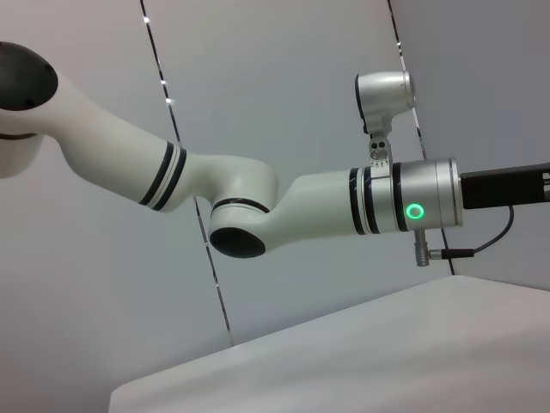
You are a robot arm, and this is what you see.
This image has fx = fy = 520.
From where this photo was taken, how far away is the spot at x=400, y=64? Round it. Roughly 35 inches.
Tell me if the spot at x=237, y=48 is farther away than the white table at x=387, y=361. Yes.
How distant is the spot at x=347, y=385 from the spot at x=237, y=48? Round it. I get 21 inches.
